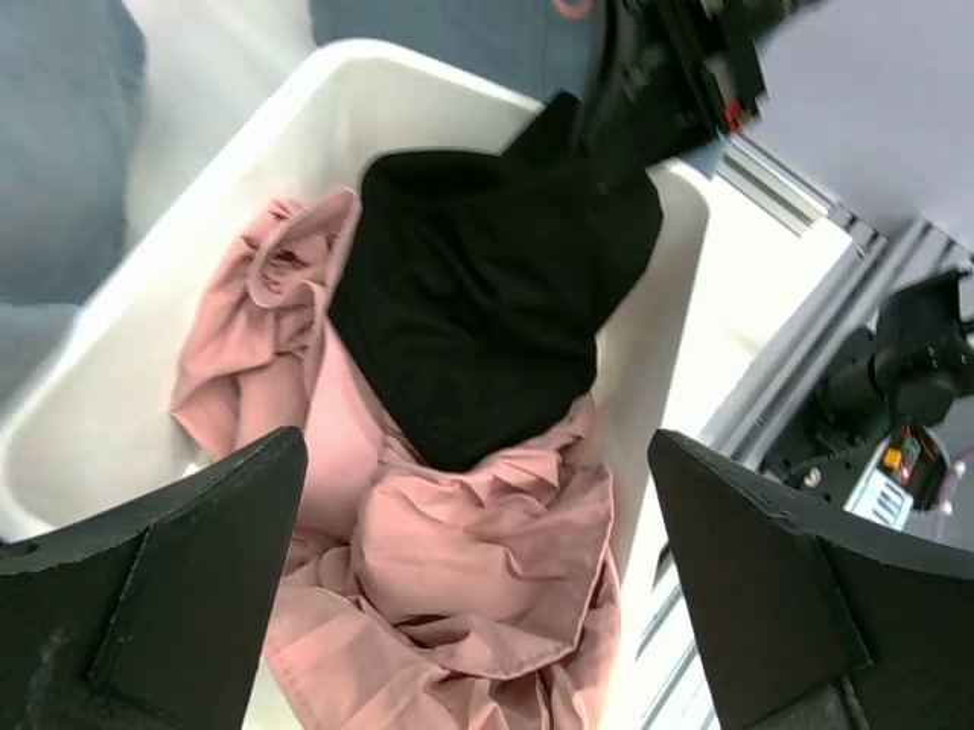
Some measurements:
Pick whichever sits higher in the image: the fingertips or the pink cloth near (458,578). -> the fingertips
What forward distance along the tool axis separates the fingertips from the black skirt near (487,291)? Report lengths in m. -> 0.171
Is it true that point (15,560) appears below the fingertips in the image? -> yes
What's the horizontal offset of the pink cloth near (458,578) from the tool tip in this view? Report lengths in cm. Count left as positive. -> +1.3
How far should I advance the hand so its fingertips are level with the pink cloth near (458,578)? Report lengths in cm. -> 2.7
